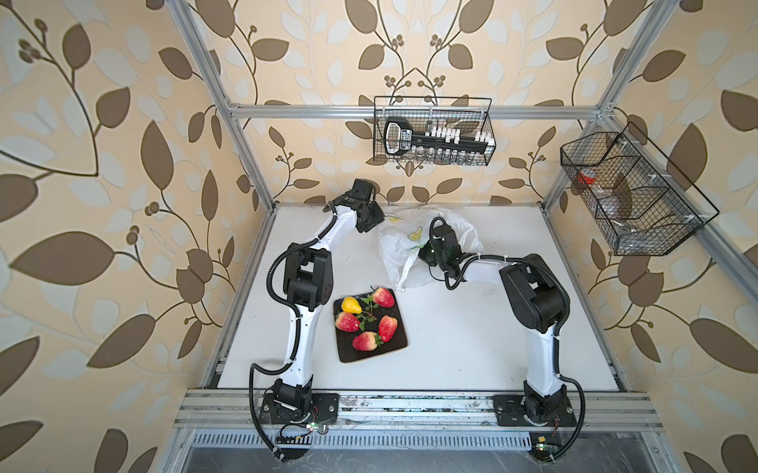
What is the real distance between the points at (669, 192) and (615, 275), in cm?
31.2
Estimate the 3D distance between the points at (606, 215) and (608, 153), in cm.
31.4
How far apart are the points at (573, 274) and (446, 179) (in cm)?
58.7
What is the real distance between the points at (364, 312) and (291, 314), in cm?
30.2
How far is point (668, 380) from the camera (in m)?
0.716
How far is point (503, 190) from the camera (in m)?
1.207
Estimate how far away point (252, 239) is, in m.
1.181
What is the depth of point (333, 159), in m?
1.099
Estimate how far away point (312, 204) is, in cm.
124.5
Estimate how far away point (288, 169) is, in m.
1.138
